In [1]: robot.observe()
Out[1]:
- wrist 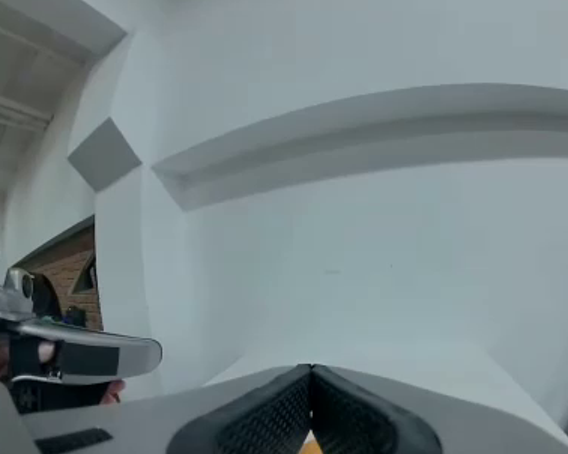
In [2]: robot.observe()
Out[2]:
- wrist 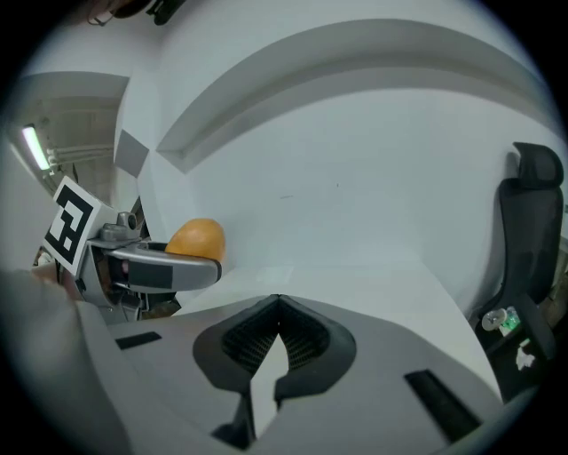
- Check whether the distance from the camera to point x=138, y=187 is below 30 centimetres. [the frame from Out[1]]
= Nope
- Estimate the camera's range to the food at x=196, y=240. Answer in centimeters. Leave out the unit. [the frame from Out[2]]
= 11.1
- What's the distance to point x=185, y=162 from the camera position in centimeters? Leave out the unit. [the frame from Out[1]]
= 81.1
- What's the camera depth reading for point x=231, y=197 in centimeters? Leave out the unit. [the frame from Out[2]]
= 55.3
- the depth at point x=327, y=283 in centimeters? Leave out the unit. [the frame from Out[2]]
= 38.9
